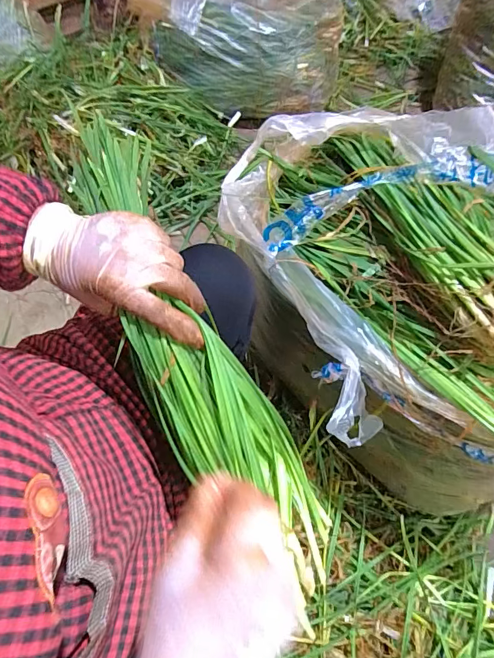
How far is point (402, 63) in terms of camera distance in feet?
4.724

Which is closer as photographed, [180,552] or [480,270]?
[180,552]

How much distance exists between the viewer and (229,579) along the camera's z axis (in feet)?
0.699

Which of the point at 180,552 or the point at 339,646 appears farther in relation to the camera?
the point at 339,646

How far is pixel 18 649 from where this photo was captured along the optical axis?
19.4cm

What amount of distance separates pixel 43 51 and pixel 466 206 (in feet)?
4.204

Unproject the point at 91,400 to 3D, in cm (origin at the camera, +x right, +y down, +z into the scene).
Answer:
(-15.8, 7.3, 41.3)

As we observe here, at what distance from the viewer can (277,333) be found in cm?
65.2

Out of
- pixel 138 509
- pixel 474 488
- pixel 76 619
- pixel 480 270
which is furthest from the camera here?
pixel 474 488

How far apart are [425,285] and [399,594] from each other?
490mm

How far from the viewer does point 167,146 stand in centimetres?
108.7

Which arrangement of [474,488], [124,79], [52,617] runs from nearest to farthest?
[52,617], [474,488], [124,79]

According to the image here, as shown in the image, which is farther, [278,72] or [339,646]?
[278,72]

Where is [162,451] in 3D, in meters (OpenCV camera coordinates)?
(-0.091, 0.130, 0.432)

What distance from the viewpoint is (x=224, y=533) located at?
22.8 cm

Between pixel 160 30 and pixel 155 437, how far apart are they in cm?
112.3

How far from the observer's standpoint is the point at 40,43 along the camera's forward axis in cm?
119.2

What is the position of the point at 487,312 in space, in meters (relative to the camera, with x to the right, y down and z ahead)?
(0.238, -0.016, 0.400)

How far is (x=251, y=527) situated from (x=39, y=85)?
47.71 inches

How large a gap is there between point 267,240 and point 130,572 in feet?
1.328

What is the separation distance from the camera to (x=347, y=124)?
1.931 feet

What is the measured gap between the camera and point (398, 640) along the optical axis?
0.614 m

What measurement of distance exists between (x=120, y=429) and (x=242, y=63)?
1098mm
